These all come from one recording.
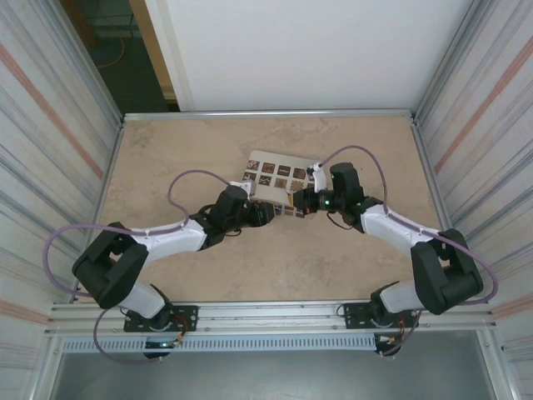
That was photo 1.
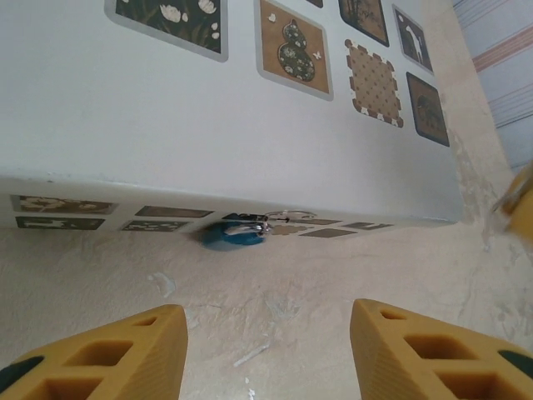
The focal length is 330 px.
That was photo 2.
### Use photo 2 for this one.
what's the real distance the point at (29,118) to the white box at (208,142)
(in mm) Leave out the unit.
45

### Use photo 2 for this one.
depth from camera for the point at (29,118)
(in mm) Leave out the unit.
73

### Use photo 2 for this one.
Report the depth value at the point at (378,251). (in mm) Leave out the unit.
263

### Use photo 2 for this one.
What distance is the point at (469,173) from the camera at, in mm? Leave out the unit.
406

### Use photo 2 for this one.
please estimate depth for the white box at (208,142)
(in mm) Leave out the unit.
100

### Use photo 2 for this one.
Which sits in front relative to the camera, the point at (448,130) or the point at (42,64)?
point at (42,64)

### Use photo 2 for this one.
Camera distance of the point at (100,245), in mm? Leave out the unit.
150

